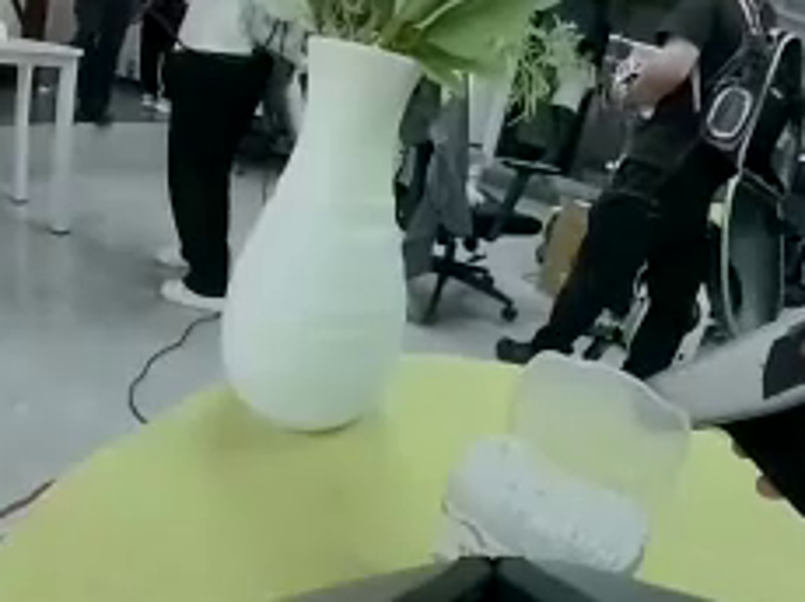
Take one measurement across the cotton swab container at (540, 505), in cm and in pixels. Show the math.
True span ≈ 6.3 cm
Edge pixels: (482, 441), (648, 517)
Span in the image = √((648 − 482)² + (517 − 441)²) = 183 px
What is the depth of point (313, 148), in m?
0.238
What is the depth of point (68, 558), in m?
0.164
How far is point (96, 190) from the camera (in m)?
2.375
